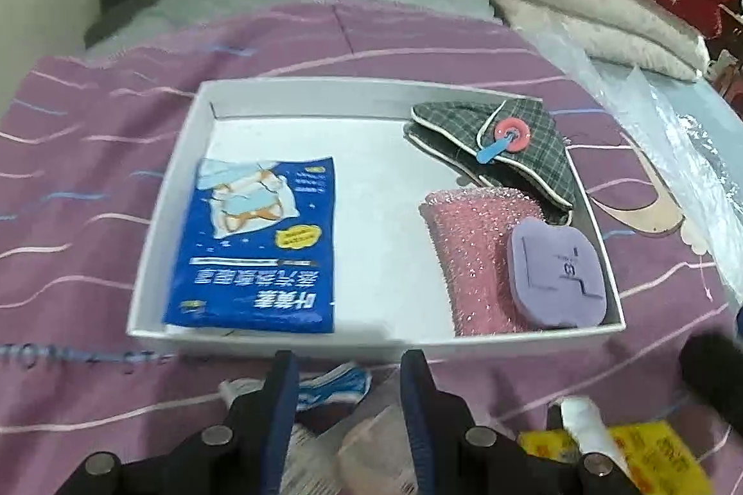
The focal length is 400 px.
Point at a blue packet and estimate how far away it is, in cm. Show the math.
Location: (254, 264)
Edge pixels: (180, 244), (333, 245)
Size in the image = √((333 - 180)² + (245 - 244)²) = 153 px
Physical size ≈ 9.6 cm
Distance = focal length · physical size / size in the image = 400 · 9.6 / 153 = 25.1 cm
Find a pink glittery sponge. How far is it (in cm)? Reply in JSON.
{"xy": [472, 224], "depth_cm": 22.8}
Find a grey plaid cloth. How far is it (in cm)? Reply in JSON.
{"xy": [454, 131], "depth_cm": 25.3}
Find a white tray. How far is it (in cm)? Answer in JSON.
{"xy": [390, 284], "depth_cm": 23.1}
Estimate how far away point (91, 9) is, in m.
0.524
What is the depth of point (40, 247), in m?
0.196
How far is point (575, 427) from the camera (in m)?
0.160
